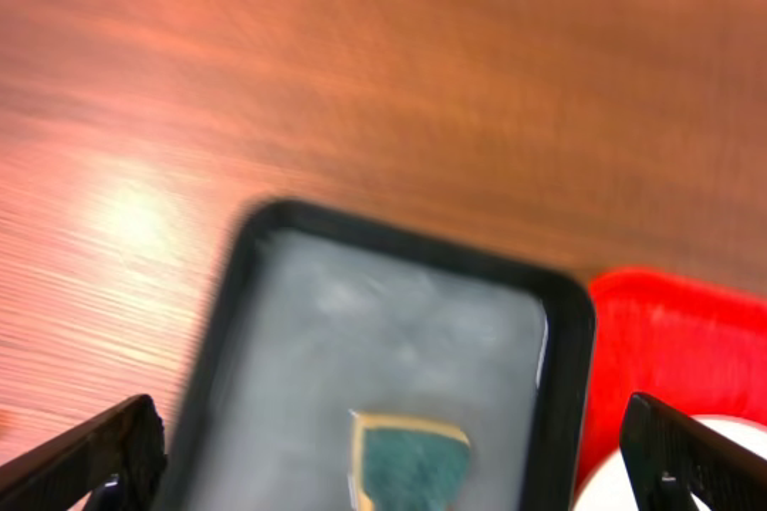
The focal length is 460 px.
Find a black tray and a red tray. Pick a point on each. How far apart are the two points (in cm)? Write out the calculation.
Black tray: pixel (561, 371), depth ≈ 24.9 cm
Red tray: pixel (733, 341), depth ≈ 28.2 cm
Gap across the image ≈ 11.9 cm
Depth gap = 28.2 − 24.9 = 3.3 cm
Straight-line distance = √(gap across the image² + depth gap²) = √(11.9² + 3.3²) = 12.3 cm
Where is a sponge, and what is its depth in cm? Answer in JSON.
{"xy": [411, 462], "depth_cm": 24.6}
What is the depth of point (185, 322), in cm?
24.9
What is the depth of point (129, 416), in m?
0.085
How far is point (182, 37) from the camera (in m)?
0.285
